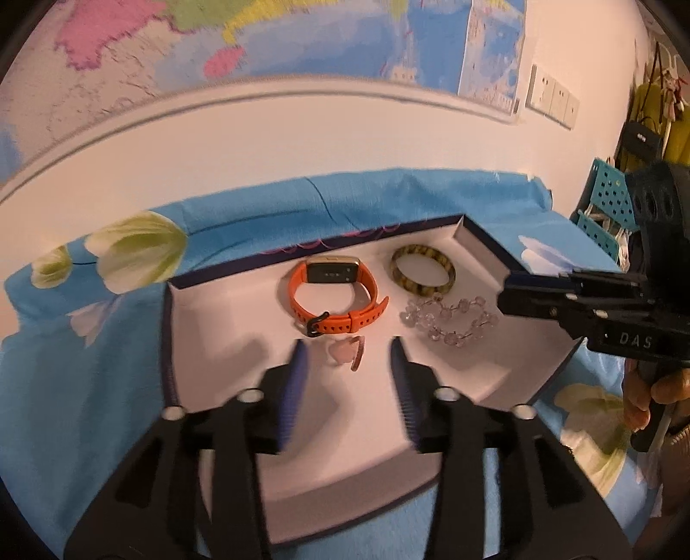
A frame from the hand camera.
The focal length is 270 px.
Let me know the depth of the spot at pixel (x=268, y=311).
Approx. 0.191 m.
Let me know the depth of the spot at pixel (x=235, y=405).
Approx. 0.072 m.
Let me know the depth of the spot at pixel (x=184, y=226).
Approx. 0.224 m.
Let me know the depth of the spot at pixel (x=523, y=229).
Approx. 0.328 m.
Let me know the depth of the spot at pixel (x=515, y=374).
Approx. 0.167 m.
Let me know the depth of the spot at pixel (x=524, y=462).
Approx. 0.044 m.
